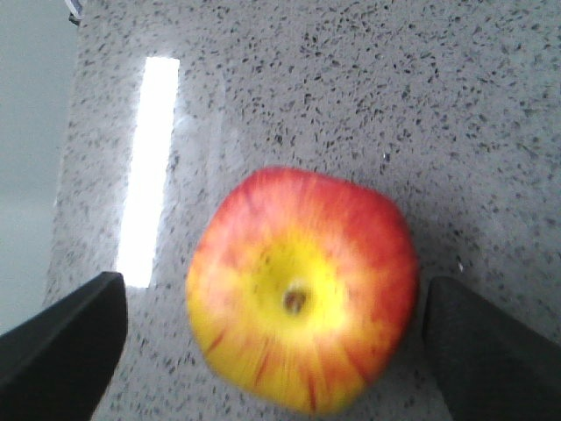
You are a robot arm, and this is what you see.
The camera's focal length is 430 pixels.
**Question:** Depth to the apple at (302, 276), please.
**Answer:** 115mm

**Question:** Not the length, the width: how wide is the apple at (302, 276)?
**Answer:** 63mm

